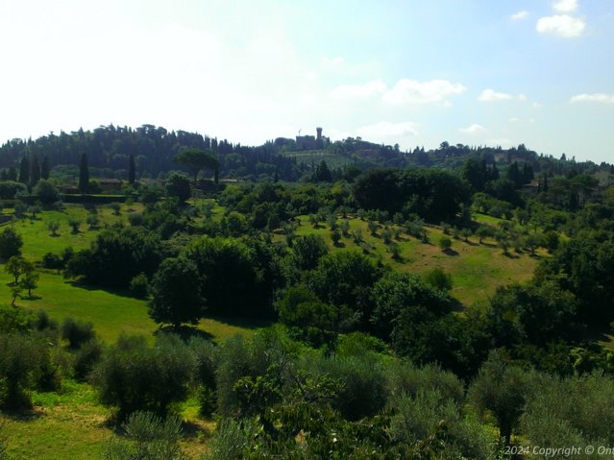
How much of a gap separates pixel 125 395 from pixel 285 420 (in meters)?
12.0

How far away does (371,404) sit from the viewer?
1731 cm

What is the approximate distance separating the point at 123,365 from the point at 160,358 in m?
1.32

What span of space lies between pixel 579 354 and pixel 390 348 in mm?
11881

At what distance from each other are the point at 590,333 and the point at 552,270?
685 cm

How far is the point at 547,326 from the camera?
36.1 m

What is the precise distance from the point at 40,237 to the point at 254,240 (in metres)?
29.3

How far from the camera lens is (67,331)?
30.3 metres

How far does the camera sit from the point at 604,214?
258ft

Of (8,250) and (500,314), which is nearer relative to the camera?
(500,314)

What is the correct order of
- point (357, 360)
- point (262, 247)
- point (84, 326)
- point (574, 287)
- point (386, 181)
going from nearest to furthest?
point (357, 360) → point (84, 326) → point (574, 287) → point (262, 247) → point (386, 181)

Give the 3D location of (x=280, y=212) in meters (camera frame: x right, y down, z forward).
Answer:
(-3.88, -2.47, 73.58)

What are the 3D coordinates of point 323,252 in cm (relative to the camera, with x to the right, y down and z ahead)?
(165, 226, 5243)

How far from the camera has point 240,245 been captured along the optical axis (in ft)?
164

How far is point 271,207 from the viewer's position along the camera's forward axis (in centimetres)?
7251

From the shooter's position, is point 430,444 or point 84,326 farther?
point 84,326

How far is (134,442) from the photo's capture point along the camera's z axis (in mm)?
11289

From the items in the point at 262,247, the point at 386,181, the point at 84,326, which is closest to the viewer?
the point at 84,326

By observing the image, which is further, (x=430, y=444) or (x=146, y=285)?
(x=146, y=285)

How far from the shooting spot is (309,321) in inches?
1453

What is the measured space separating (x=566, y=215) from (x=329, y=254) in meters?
45.7

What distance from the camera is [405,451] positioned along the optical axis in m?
7.87

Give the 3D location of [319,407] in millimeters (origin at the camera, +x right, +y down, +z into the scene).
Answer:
(225, 3238, 9355)
